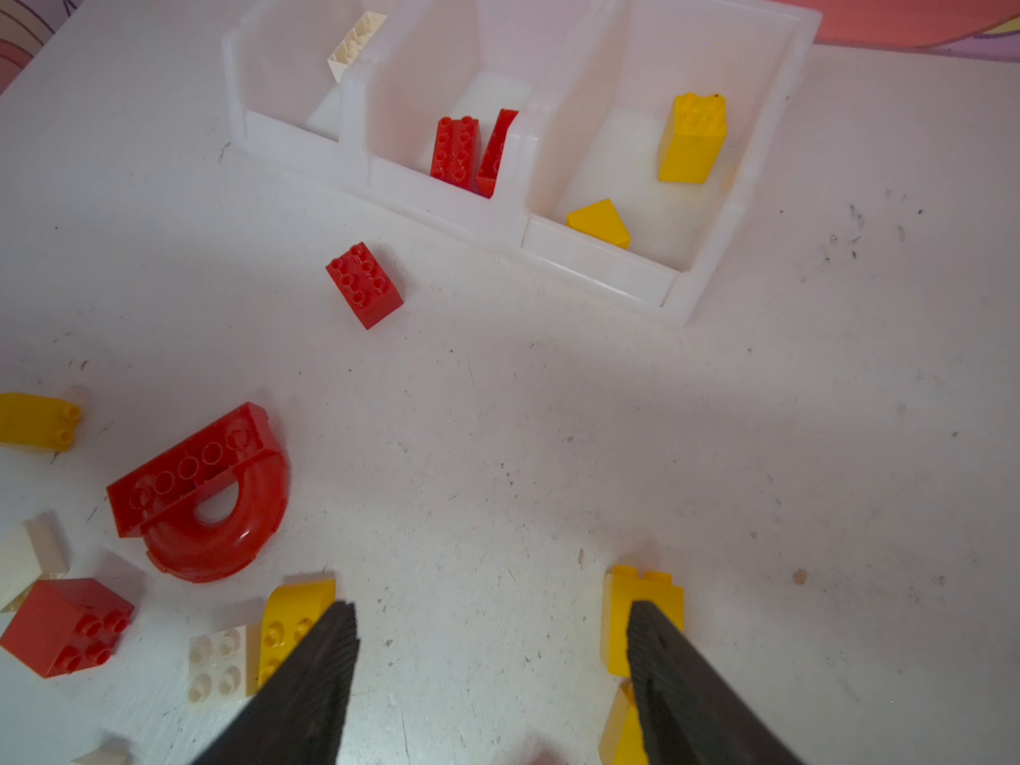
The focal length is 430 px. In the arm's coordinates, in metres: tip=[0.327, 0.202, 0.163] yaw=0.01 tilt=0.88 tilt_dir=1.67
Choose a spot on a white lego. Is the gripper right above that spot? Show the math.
White lego: pixel (27, 559)
Where the gripper would land: (518, 601)
Gap right in the image ≈ -0.302 m
Gap up in the image ≈ 0.018 m
Image right, in the arm's axes = (cos(yaw), sin(yaw)) = (cos(0.01), sin(0.01)) = (1.000, 0.010)
Image up, in the arm's axes = (-sin(yaw), cos(yaw)) = (-0.010, 1.000)
Move = gap right × image right + gap up × image up = -0.302 × (1.000, 0.010) + 0.018 × (-0.010, 1.000) = (-0.302, 0.015) m
New position = tip + move = (0.327, 0.202) + (-0.302, 0.015) = (0.025, 0.217) m
Distance to move = √((-0.302)² + 0.015²) = 0.302 m
Lined up (within 0.02 m)? 0.302 ≥ 0.02, so no
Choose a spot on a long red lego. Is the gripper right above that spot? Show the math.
Long red lego: pixel (69, 623)
Where the gripper would land: (518, 601)
Gap right in the image ≈ -0.241 m
Gap up in the image ≈ -0.013 m
Image right, in the arm's axes = (cos(yaw), sin(yaw)) = (cos(0.01), sin(0.01)) = (1.000, 0.010)
Image up, in the arm's axes = (-sin(yaw), cos(yaw)) = (-0.010, 1.000)
Move = gap right × image right + gap up × image up = -0.241 × (1.000, 0.010) + (-0.013) × (-0.010, 1.000) = (-0.241, -0.015) m
New position = tip + move = (0.327, 0.202) + (-0.241, -0.015) = (0.086, 0.187) m
Distance to move = √((-0.241)² + (-0.015)²) = 0.241 m
Lined up (within 0.02 m)? 0.241 ≥ 0.02, so no
